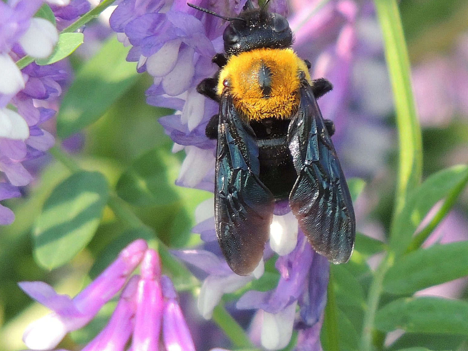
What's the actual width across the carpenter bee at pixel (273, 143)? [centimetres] roughly 1.0 cm
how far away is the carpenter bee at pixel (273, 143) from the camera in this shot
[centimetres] roughly 10.7 cm
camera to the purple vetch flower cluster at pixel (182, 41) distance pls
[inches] roughly 3.9 in
